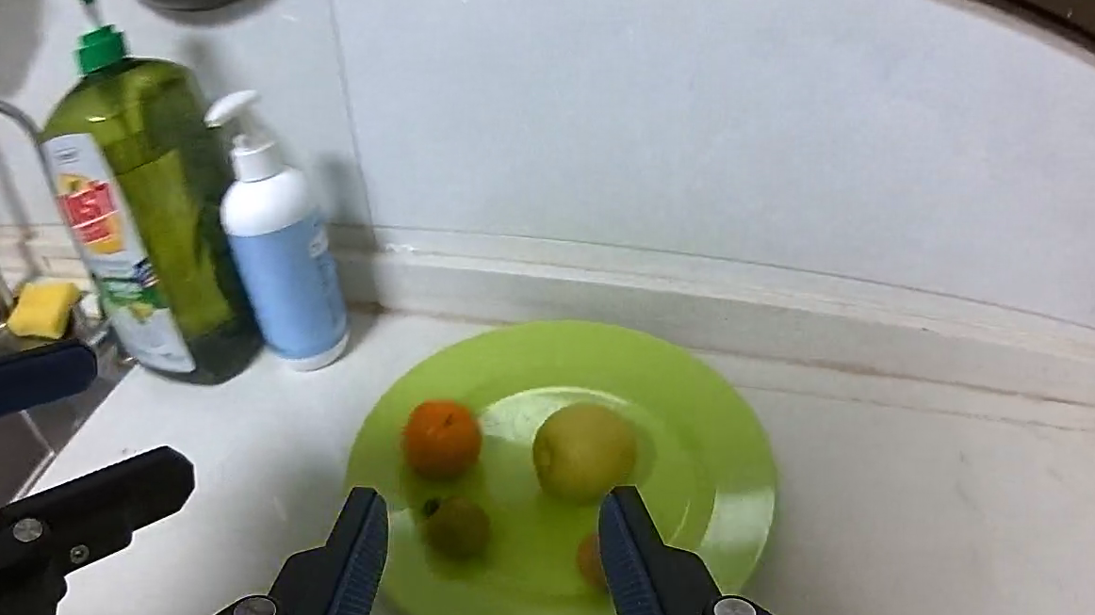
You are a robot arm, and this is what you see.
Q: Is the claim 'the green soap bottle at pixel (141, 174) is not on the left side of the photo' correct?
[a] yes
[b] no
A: [b] no
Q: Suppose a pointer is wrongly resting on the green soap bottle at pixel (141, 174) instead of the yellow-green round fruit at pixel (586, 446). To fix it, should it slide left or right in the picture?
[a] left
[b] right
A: [b] right
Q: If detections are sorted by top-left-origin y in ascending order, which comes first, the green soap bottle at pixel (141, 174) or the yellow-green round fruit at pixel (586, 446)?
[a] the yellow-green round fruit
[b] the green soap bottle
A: [b] the green soap bottle
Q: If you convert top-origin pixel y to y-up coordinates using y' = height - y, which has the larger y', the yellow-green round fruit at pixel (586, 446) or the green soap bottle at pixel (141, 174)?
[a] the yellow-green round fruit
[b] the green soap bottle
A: [b] the green soap bottle
